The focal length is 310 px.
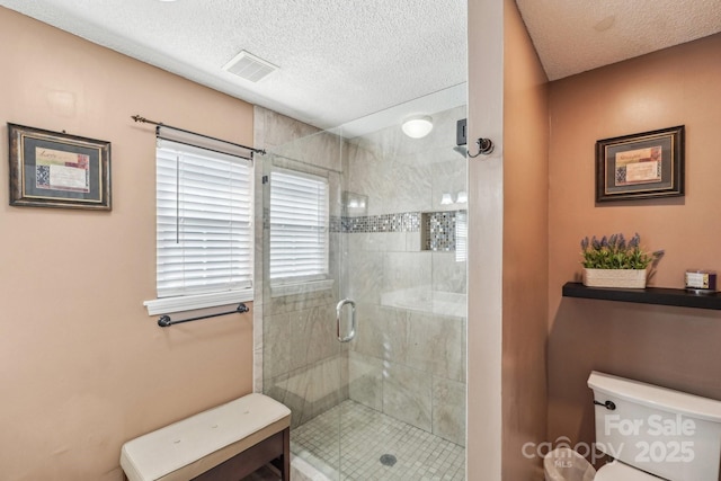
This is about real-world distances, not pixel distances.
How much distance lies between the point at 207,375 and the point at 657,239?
2.70m

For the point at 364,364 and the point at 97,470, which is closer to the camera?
the point at 97,470

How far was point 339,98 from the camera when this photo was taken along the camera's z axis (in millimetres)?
2195

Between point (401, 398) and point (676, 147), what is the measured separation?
7.04 ft

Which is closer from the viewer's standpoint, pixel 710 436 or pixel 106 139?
pixel 710 436

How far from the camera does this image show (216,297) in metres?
2.06

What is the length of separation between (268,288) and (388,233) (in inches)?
39.2

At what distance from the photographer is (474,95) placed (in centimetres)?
120

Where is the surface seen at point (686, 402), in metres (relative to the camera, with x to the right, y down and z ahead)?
(1.46, 0.72, 1.39)

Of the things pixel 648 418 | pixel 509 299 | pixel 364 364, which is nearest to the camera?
pixel 509 299

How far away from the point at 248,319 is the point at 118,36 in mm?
1780

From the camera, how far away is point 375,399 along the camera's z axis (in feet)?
7.61

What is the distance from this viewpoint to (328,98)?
2.20m

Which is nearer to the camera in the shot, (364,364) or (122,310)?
(122,310)

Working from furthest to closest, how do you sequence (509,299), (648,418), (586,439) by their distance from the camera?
(586,439) > (648,418) > (509,299)

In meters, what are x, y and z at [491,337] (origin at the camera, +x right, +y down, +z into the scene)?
(0.49, 0.36, 1.16)

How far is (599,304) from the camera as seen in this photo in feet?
5.69

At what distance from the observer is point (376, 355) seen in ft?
7.54

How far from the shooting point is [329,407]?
7.80ft

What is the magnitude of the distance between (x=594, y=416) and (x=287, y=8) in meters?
2.63

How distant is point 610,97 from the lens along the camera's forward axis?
5.64 feet

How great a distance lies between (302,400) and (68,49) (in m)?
2.53

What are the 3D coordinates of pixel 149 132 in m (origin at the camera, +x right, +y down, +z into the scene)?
(-1.21, -0.62, 1.78)
